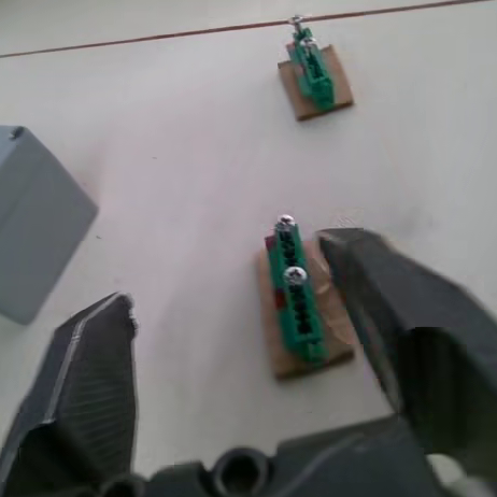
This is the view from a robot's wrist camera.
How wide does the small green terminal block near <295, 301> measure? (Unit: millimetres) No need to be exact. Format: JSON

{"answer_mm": 13}

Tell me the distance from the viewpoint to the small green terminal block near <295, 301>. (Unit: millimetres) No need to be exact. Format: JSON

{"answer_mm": 130}

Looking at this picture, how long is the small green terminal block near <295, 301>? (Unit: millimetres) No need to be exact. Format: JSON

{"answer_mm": 46}

